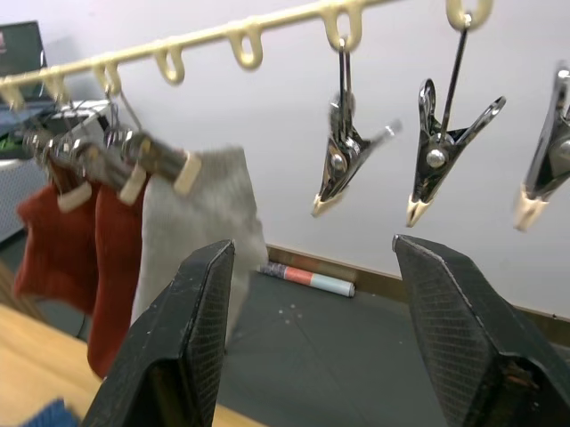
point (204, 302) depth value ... 7.0cm
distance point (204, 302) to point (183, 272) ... 1.1cm
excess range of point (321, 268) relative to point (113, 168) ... 100.0cm
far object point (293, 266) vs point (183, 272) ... point (293, 266)
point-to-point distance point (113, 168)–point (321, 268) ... 104.3cm
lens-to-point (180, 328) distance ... 6.2cm
